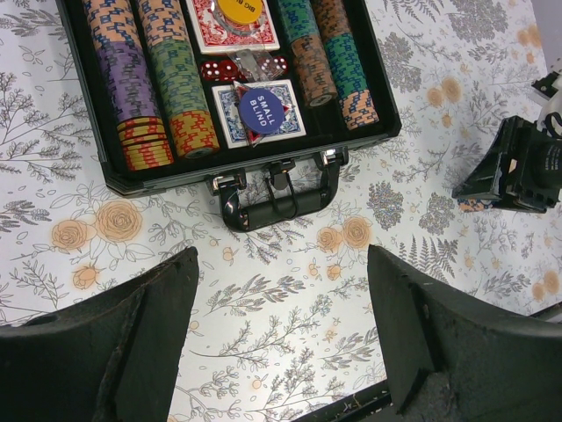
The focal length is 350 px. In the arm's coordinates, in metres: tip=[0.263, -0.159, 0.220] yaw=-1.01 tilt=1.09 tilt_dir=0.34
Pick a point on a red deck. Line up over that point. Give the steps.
Red deck: at (211, 31)
Going straight down, the gripper lands at: (199, 267)
Offset right in the picture ≈ -0.006 m, ignoring height (the point only appears right of the landing spot because of the viewpoint)
Offset up in the picture ≈ 0.237 m
Picture right, in the arm's axes = (cos(yaw), sin(yaw)) = (cos(-1.01), sin(-1.01)) = (0.532, -0.847)
Picture up, in the arm's axes = (-sin(yaw), cos(yaw)) = (0.847, 0.532)
Move = offset right * picture right + offset up * picture up = -0.006 * (0.532, -0.847) + 0.237 * (0.847, 0.532) = (0.198, 0.131) m
Target = tip + move = (0.263, -0.159) + (0.198, 0.131) = (0.461, -0.028) m
Length of the move = sqrt(0.198^2 + 0.131^2) = 0.237 m
Already lined up (within 0.02 m)? 0.237 >= 0.02, so no
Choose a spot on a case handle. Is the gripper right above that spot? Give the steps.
Case handle: at (277, 198)
Going straight down, the gripper lands at: (199, 267)
Offset right in the picture ≈ 0.079 m
Offset up in the picture ≈ 0.075 m
Picture right, in the arm's axes = (cos(yaw), sin(yaw)) = (cos(-1.01), sin(-1.01)) = (0.532, -0.847)
Picture up, in the arm's axes = (-sin(yaw), cos(yaw)) = (0.847, 0.532)
Move = offset right * picture right + offset up * picture up = 0.079 * (0.532, -0.847) + 0.075 * (0.847, 0.532) = (0.106, -0.027) m
Target = tip + move = (0.263, -0.159) + (0.106, -0.027) = (0.369, -0.186) m
Length of the move = sqrt(0.106^2 + (-0.027)^2) = 0.109 m
Lined up (within 0.02 m)? 0.109 >= 0.02, so no
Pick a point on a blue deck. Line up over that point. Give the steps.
Blue deck: at (285, 127)
Going straight down, the gripper lands at: (199, 267)
Offset right in the picture ≈ 0.079 m
Offset up in the picture ≈ 0.148 m
Picture right, in the arm's axes = (cos(yaw), sin(yaw)) = (cos(-1.01), sin(-1.01)) = (0.532, -0.847)
Picture up, in the arm's axes = (-sin(yaw), cos(yaw)) = (0.847, 0.532)
Move = offset right * picture right + offset up * picture up = 0.079 * (0.532, -0.847) + 0.148 * (0.847, 0.532) = (0.167, 0.012) m
Target = tip + move = (0.263, -0.159) + (0.167, 0.012) = (0.430, -0.147) m
Length of the move = sqrt(0.167^2 + 0.012^2) = 0.167 m
Already lined up (within 0.02 m)? 0.167 >= 0.02, so no
